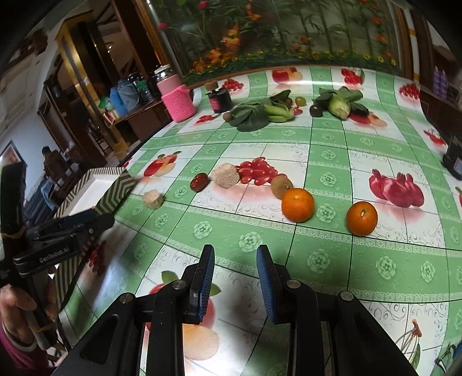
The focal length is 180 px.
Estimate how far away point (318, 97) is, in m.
0.28
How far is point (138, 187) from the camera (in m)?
0.31
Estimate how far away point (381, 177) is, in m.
0.17
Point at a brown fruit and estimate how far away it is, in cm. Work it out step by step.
Position in the image: (281, 184)
Edges: (272, 193), (288, 178)
Apparent size = √((288 − 272)² + (193 − 178)²) = 22 px
Actual size ≈ 2.3 cm
Depth = focal length × actual size ÷ apparent size = 180 × 2.3 ÷ 22 = 18.8 cm
